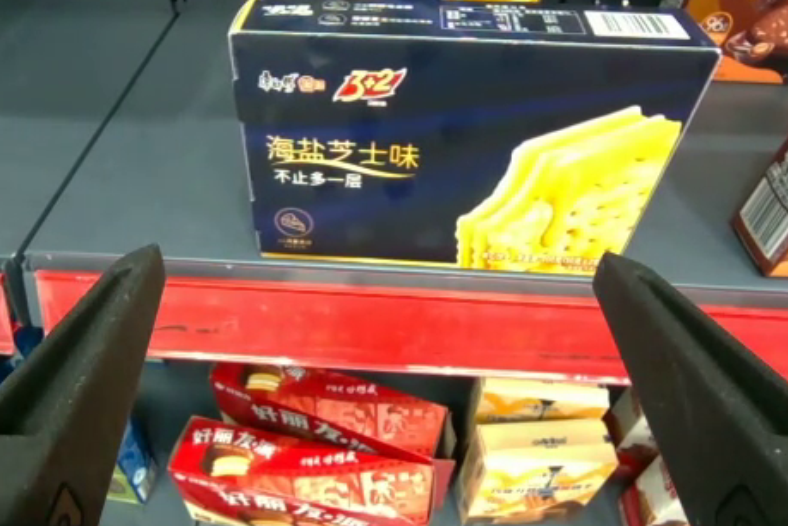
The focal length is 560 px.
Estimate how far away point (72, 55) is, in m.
0.381
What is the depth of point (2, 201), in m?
0.280
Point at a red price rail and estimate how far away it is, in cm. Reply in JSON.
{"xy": [337, 315], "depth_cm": 24.6}
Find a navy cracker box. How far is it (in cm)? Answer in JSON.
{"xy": [462, 126], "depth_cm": 19.5}
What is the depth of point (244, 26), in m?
0.182
